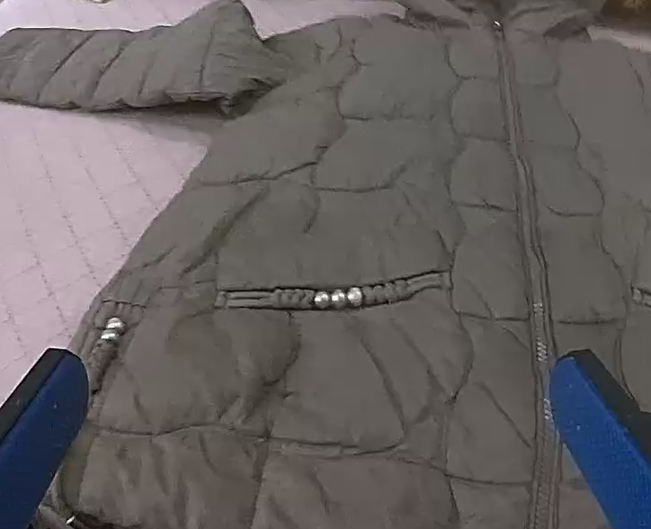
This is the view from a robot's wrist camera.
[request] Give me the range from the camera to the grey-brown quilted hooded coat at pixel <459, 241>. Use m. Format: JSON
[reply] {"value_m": 0.355}
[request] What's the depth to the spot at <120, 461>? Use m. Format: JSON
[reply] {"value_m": 0.253}
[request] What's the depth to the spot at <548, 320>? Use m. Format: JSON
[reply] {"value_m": 0.309}
